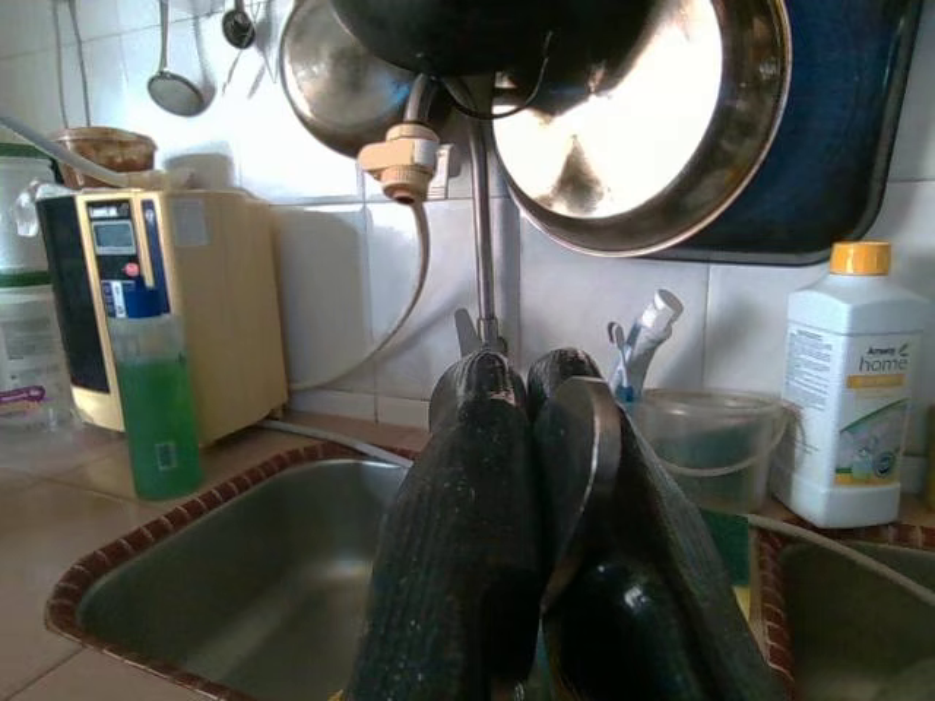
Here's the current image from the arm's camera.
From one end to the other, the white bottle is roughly 223 mm.
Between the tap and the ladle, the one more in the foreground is the tap.
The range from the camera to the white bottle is 440 mm.
